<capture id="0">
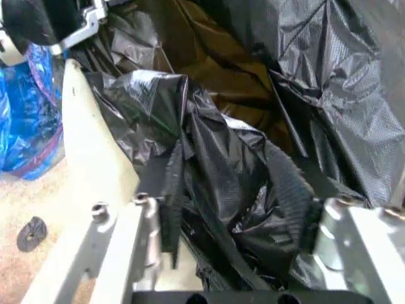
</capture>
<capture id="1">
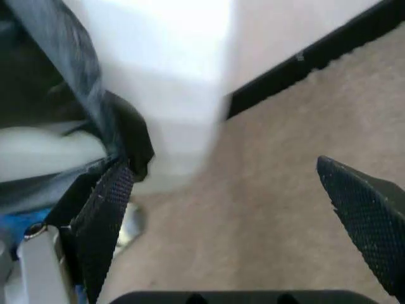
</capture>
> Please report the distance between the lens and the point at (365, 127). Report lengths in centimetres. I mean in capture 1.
About 33.3 cm.
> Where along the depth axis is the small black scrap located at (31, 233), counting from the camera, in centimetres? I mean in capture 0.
About 51.9 cm.
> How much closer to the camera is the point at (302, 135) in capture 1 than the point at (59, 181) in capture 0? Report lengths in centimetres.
18.4 cm.
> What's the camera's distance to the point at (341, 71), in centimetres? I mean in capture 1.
About 39.8 cm.
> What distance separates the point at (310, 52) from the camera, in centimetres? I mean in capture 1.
About 41.5 cm.
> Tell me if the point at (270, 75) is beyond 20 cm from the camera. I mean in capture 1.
Yes.
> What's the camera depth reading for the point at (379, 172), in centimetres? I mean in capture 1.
About 29.6 cm.
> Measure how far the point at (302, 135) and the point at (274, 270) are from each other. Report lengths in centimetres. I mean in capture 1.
About 20.0 cm.
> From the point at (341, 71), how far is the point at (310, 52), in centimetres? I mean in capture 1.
About 6.4 cm.
